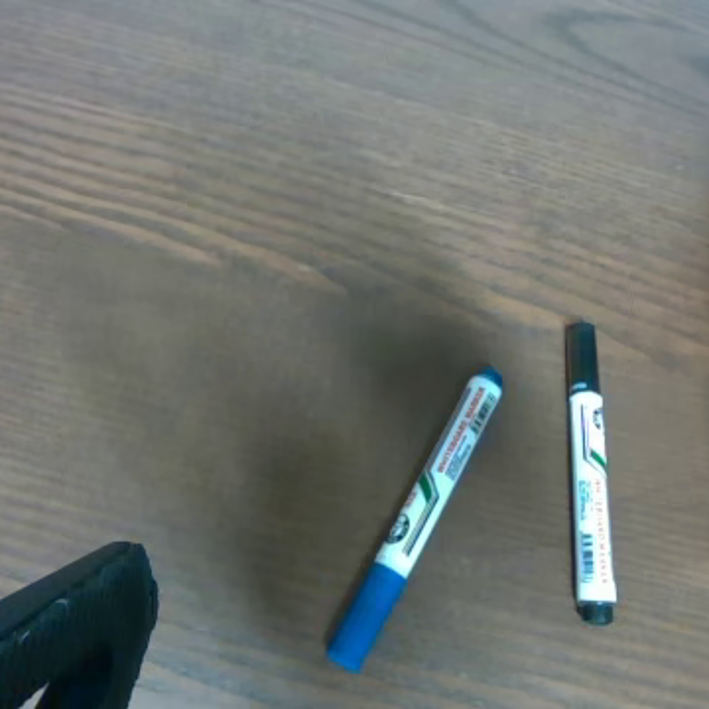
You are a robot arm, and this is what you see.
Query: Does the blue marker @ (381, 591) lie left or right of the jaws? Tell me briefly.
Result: It's left for the blue marker @ (381, 591).
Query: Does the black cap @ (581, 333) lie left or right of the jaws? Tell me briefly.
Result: It's right for the black cap @ (581, 333).
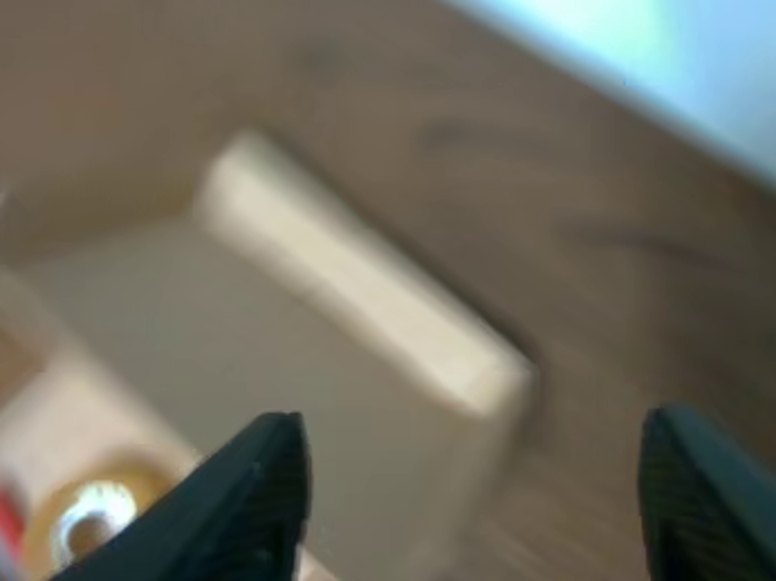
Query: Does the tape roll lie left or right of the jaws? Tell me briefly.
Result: It's left for the tape roll.
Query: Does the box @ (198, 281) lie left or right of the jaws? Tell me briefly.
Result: It's left for the box @ (198, 281).
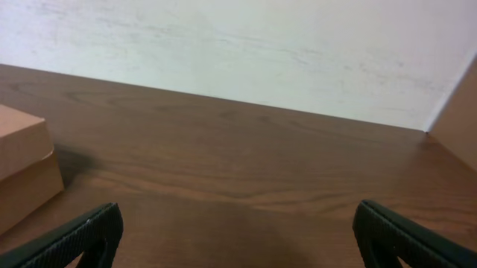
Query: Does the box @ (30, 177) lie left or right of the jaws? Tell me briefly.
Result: It's left for the box.
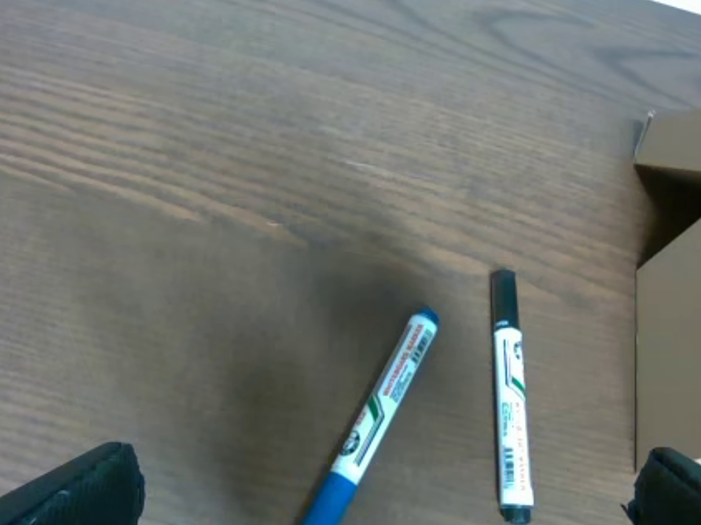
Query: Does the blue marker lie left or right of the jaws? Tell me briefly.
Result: It's left for the blue marker.
